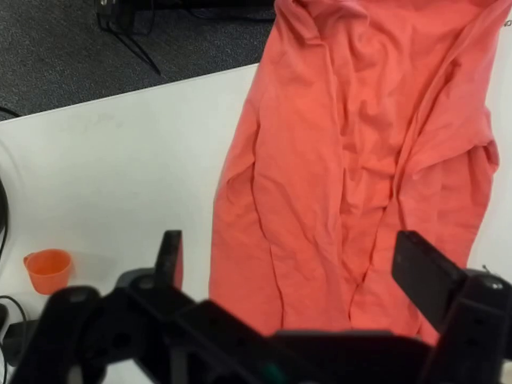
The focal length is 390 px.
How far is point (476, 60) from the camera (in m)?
0.468
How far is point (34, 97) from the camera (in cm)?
122.6
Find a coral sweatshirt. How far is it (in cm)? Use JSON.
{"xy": [359, 160], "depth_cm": 51.1}
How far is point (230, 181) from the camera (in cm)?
51.8
